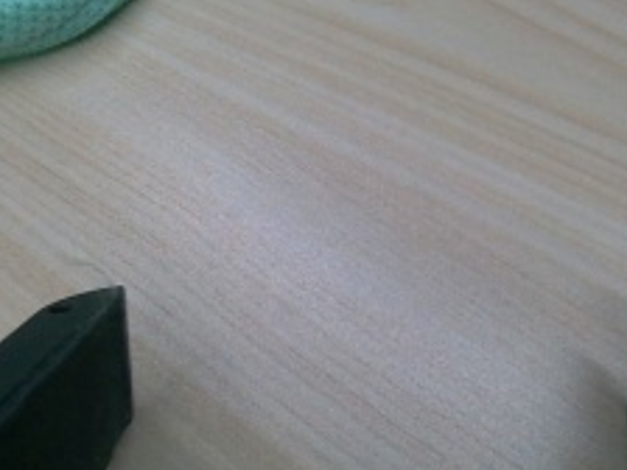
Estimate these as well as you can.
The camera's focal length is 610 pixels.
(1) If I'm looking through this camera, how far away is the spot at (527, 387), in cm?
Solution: 10.2 centimeters.
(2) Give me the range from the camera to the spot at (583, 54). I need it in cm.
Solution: 14.5 centimeters.
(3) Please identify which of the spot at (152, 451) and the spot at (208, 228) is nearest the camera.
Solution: The spot at (152, 451).
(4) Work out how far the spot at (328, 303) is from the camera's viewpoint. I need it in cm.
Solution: 11.1 centimeters.
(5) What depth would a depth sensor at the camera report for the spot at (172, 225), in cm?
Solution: 12.0 centimeters.
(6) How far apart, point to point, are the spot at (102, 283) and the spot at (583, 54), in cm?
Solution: 11.9 centimeters.
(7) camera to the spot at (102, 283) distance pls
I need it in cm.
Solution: 11.4 centimeters.
